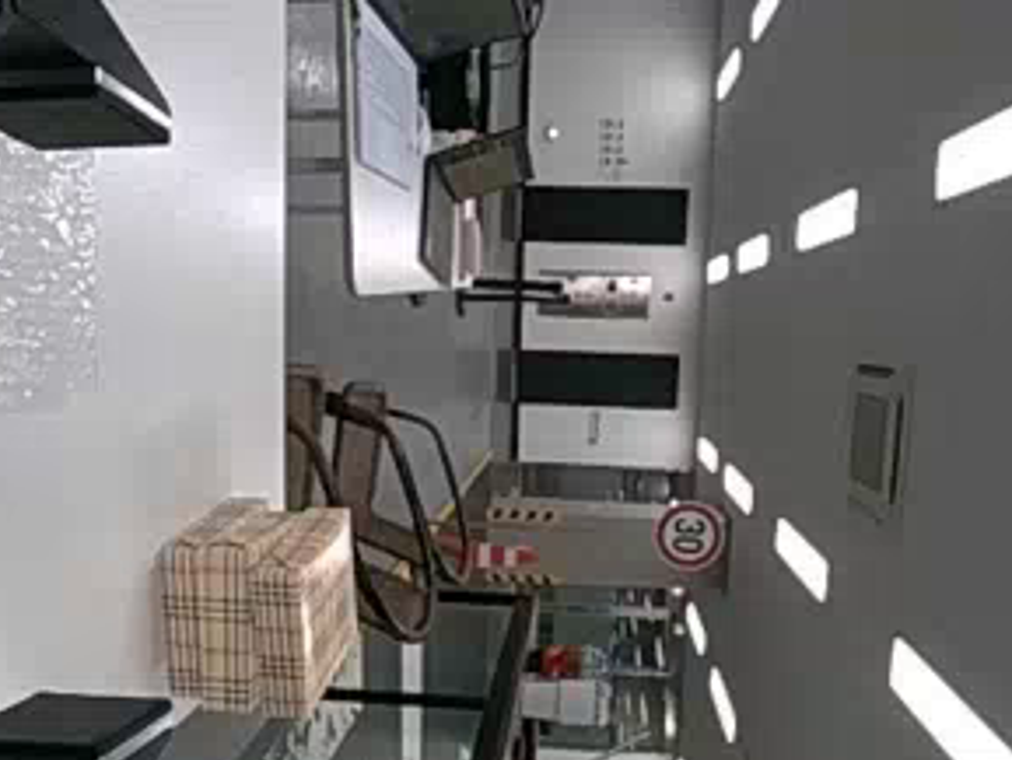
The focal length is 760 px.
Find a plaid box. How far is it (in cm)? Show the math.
Pixel: (306, 572)
Edge pixels: (300, 517), (312, 709)
Apparent size = √((312 − 300)² + (709 − 517)²) = 192 px
Physical size ≈ 12.4 cm
Distance = focal length × physical size / apparent size = 760 × 12.4 / 192 = 49.1 cm
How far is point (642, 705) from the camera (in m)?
9.653
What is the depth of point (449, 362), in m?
5.985
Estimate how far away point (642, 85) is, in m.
9.367
